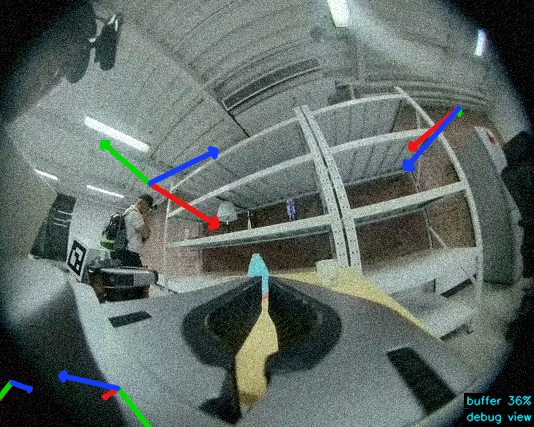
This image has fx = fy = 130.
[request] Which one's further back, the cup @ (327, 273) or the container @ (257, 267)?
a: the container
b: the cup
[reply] a
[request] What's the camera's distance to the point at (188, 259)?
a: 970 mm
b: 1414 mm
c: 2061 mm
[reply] c
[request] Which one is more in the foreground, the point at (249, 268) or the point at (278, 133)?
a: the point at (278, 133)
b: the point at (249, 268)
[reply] b
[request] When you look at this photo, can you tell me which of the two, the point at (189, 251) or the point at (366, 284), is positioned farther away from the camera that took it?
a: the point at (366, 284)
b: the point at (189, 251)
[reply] b
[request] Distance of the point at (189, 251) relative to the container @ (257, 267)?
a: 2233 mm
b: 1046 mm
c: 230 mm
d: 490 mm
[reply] a
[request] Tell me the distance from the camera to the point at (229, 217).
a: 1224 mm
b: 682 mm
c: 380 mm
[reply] a
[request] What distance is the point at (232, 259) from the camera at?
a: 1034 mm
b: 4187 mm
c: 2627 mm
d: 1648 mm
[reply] d
